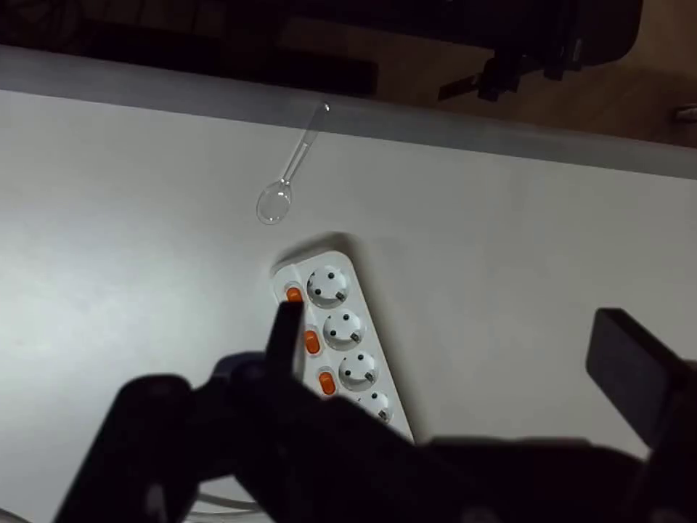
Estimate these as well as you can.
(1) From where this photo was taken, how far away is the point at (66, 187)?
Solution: 439 mm.
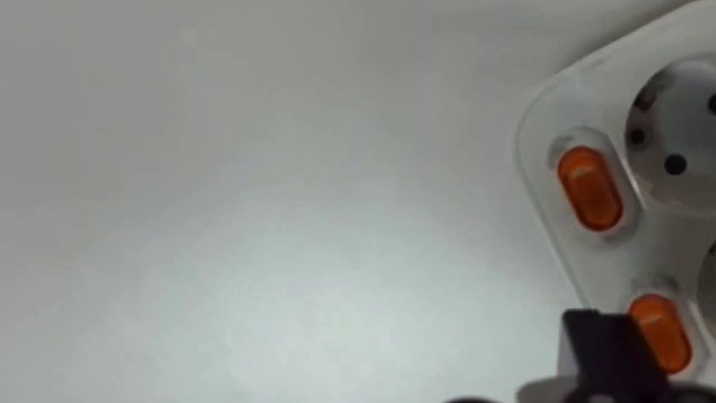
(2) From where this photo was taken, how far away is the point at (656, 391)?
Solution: 128 mm.
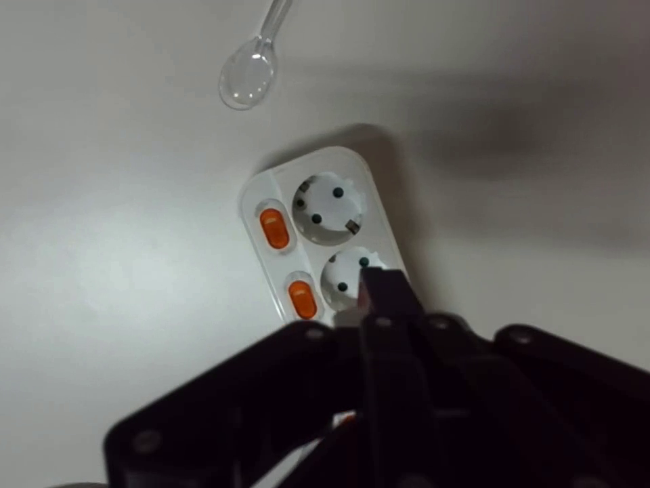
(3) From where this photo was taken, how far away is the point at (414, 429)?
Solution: 83 mm.
